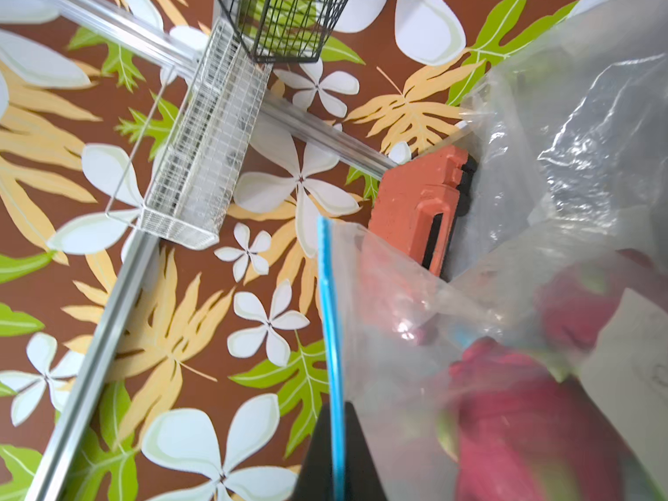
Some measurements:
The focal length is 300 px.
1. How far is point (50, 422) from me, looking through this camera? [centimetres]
Maybe 39.0 cm.
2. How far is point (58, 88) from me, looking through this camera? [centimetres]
Maybe 44.4 cm.
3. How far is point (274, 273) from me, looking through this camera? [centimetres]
Maybe 55.6 cm.
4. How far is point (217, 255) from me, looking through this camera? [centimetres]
Maybe 51.4 cm.
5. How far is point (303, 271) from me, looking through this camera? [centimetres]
Maybe 58.2 cm.
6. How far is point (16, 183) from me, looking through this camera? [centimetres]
Maybe 40.8 cm.
